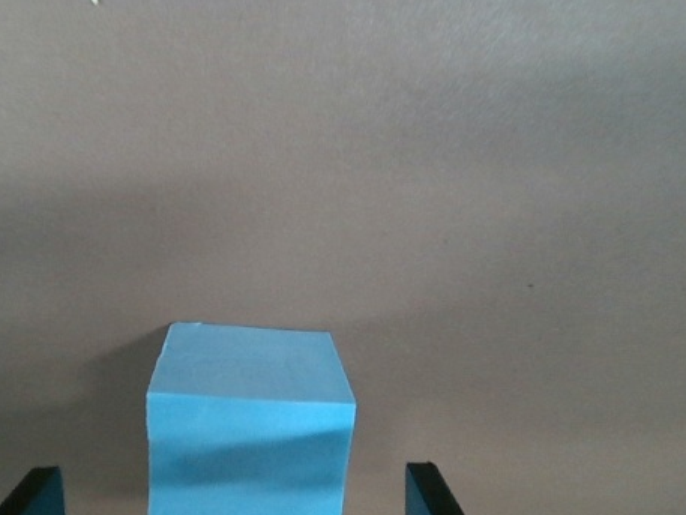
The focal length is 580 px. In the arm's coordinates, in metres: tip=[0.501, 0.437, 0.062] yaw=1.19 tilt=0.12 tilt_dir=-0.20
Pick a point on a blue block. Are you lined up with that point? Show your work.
Blue block: at (248, 448)
Where the gripper would land: (235, 472)
Offset right in the picture: about 0.004 m
Offset up in the picture: about 0.008 m
Picture right, in the arm's axes = (cos(yaw), sin(yaw)) = (cos(1.19), sin(1.19)) = (0.372, 0.928)
Picture up, in the arm's axes = (-sin(yaw), cos(yaw)) = (-0.928, 0.372)
Move = offset right * picture right + offset up * picture up = 0.004 * (0.372, 0.928) + 0.008 * (-0.928, 0.372) = (-0.006, 0.007) m
New position = tip + move = (0.501, 0.437) + (-0.006, 0.007) = (0.495, 0.444) m
Length of the move = sqrt((-0.006)^2 + 0.007^2) = 0.009 m
Lined up (within 0.02 m)? 0.009 < 0.02, so yes
